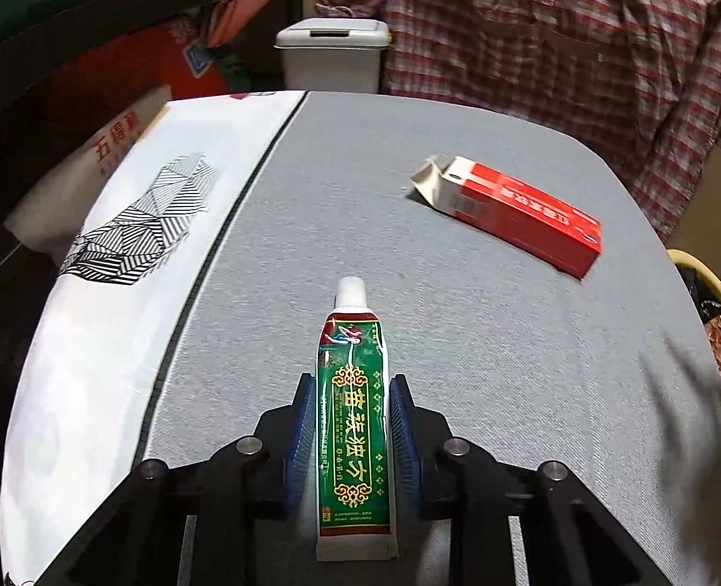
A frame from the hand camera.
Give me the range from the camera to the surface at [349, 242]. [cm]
17.5 cm.
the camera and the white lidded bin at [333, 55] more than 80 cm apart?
No.
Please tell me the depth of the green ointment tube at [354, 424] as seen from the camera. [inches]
4.3 in.
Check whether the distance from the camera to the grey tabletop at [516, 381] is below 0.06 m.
No.
